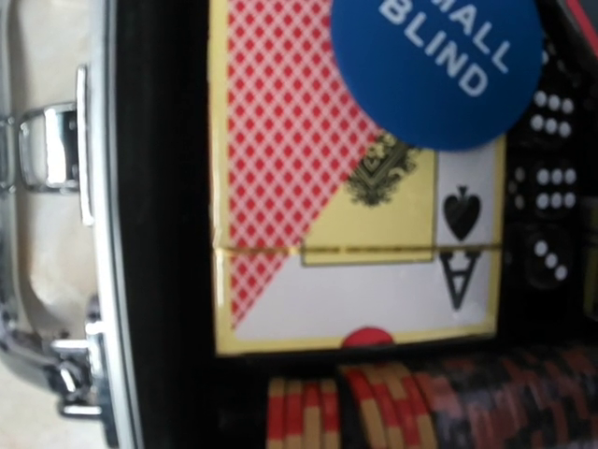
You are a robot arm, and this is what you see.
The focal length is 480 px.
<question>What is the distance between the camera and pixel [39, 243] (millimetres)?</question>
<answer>111 millimetres</answer>
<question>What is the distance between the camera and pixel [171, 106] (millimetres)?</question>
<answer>84 millimetres</answer>
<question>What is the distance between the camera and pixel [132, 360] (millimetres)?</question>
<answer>86 millimetres</answer>
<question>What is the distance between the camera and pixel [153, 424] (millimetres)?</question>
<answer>85 millimetres</answer>
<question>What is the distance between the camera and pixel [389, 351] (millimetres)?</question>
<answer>104 millimetres</answer>
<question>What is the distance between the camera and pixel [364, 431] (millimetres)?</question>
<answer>91 millimetres</answer>
